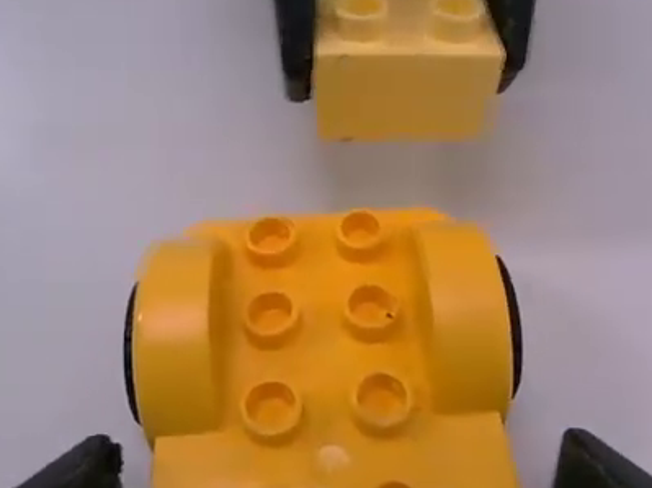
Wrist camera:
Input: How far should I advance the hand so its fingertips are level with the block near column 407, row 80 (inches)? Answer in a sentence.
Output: The axial distance from the jaws to the block near column 407, row 80 is 1.6 in.
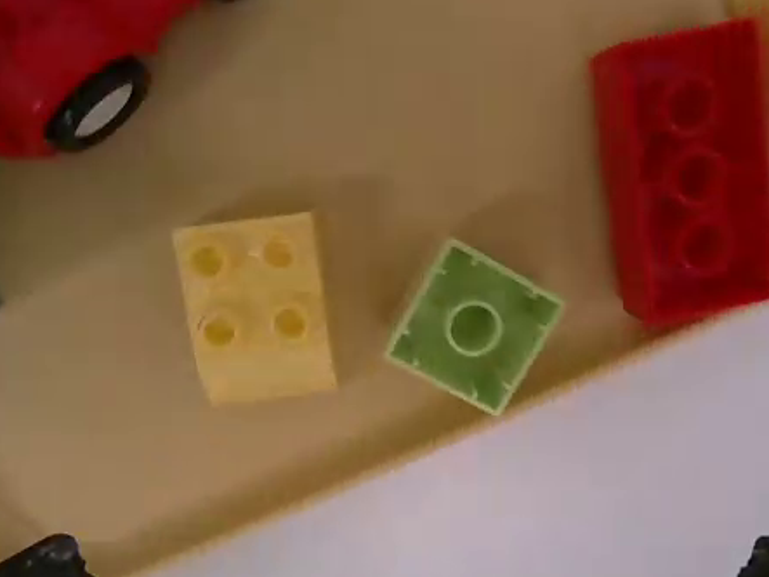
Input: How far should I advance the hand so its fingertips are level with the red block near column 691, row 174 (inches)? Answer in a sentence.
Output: The axial distance from the jaws to the red block near column 691, row 174 is 3.5 in.
